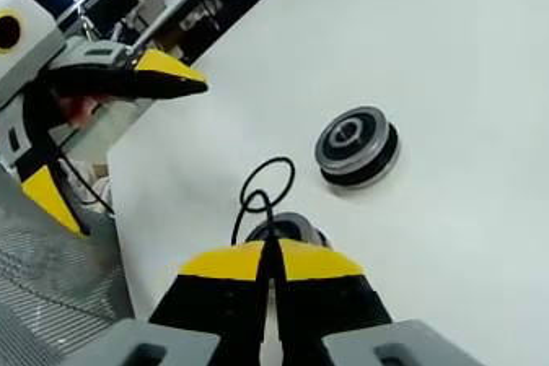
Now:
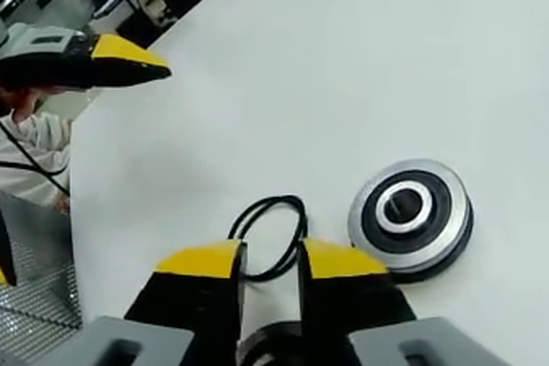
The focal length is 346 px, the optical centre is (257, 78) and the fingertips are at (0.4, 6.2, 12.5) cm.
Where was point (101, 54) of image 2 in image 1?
[144, 67]
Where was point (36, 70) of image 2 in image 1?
[88, 80]
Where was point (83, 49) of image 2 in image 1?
[128, 62]
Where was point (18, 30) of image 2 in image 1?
[75, 41]
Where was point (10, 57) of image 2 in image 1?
[65, 66]
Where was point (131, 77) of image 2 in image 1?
[172, 90]
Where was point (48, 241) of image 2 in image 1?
[104, 240]
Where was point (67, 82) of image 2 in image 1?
[116, 92]
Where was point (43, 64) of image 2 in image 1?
[94, 74]
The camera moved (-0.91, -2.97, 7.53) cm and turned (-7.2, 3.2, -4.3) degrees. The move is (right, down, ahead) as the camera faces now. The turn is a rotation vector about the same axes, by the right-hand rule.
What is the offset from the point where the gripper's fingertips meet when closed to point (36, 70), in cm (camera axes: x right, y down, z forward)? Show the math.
In image 1: (88, 80)
Lens distortion: too large to triangulate
Estimated depth ≈ 19.0 cm
Right of the camera ≈ -14.3 cm
Down from the camera ≈ -0.5 cm
From the fingertips = (right, down, depth) − fingertips = (-14.3, -0.5, 19.0) − (0.4, 6.2, 12.5) = (-14.7, -6.7, 6.5) cm
Between the fingers? no
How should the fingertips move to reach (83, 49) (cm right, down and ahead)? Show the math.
In image 1: (128, 62)
Lens distortion: too large to triangulate
Estimated depth ≈ 18.9 cm
Right of the camera ≈ -10.5 cm
Down from the camera ≈ -1.8 cm
From the fingertips = (right, down, depth) − fingertips = (-10.5, -1.8, 18.9) − (0.4, 6.2, 12.5) = (-10.9, -8.0, 6.4) cm
Between the fingers? no
